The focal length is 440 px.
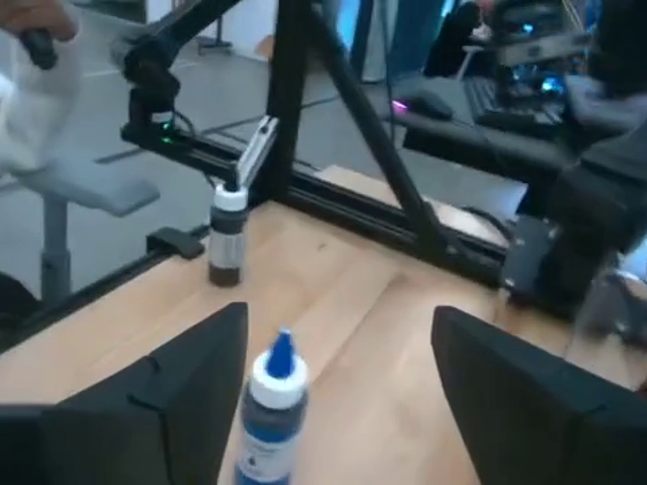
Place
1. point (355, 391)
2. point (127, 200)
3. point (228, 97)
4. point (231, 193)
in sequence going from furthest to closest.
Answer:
point (228, 97) → point (127, 200) → point (231, 193) → point (355, 391)

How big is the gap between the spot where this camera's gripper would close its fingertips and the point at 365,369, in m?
0.262

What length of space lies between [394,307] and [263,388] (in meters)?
0.243

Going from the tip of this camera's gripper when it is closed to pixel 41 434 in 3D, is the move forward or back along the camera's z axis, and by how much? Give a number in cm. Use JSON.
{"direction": "back", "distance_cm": 7.4}

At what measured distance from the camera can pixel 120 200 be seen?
0.587 metres

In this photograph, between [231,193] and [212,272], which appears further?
[212,272]

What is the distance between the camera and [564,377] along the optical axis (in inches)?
2.71

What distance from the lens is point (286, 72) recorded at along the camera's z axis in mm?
503

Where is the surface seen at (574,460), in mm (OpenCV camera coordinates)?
(34, 29, 59)

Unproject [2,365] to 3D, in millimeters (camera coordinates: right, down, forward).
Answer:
(-226, 87, 297)

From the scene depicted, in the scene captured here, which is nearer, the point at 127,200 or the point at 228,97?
the point at 127,200

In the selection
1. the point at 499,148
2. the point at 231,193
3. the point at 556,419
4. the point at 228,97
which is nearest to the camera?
the point at 556,419

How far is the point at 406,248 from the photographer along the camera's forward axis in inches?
20.58

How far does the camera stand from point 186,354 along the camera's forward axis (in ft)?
0.245

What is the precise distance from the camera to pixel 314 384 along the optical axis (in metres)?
0.334

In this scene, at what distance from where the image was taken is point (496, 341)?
83 millimetres

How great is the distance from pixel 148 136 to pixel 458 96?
2.332ft

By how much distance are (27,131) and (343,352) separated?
1.685ft

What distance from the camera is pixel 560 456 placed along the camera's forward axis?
6.2 centimetres

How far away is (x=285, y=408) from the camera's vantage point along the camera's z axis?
21.2 centimetres

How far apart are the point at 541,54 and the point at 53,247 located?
686 mm

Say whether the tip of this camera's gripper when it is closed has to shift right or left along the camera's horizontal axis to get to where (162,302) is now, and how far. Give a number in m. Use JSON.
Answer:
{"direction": "left", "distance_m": 0.149}

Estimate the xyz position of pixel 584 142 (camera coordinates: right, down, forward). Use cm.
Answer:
(47.0, -18.1, 80.4)

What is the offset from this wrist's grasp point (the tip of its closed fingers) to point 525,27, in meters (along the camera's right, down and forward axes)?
(0.099, -0.132, 0.123)

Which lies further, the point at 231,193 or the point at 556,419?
the point at 231,193

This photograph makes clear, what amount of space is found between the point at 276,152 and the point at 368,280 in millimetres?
207
